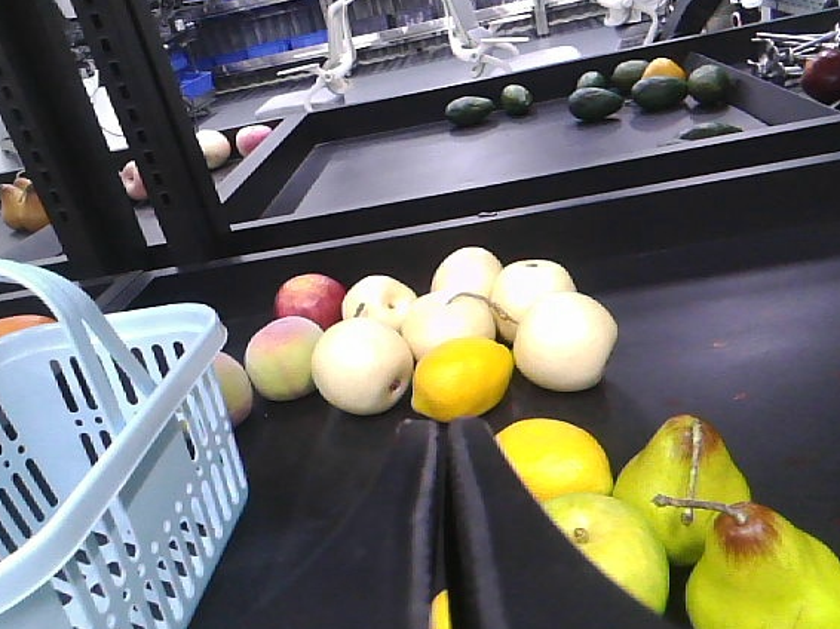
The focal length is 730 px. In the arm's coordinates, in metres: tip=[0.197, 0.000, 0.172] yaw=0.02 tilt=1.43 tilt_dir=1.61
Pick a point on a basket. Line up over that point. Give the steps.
Basket: at (106, 481)
Where the gripper would land: below the picture
Error right in the picture ≈ -0.181 m
Error up in the picture ≈ 0.179 m
Picture right, in the arm's axes = (cos(yaw), sin(yaw)) = (cos(0.02), sin(0.02)) = (1.000, 0.020)
Picture up, in the arm's axes = (-sin(yaw), cos(yaw)) = (-0.020, 1.000)
Move = error right × picture right + error up × picture up = -0.181 × (1.000, 0.020) + 0.179 × (-0.020, 1.000) = (-0.185, 0.175) m
Target = tip + move = (0.197, 0.000) + (-0.185, 0.175) = (0.012, 0.175) m
Length of the move = √((-0.185)² + 0.175²) = 0.255 m
Lined up before the move (within 0.02 m)? 0.255 ≥ 0.02, so no
